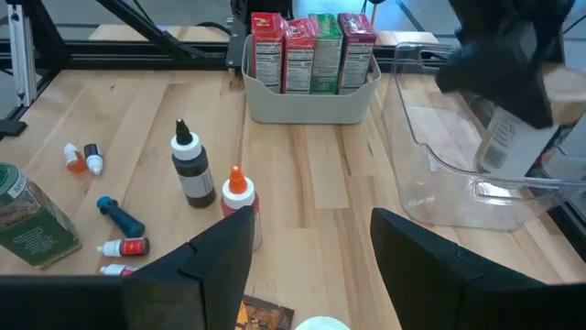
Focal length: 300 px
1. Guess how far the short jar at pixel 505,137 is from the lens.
Somewhere near 298 mm.
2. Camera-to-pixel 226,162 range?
About 401 mm from the camera.
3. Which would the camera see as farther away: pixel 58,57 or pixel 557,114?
The farther one is pixel 58,57.
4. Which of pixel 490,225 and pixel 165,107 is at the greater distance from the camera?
Pixel 165,107.
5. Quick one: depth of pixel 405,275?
Estimated at 81 mm.
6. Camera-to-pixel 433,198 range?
Roughly 323 mm from the viewpoint.
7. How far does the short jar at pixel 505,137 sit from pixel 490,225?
About 109 mm.
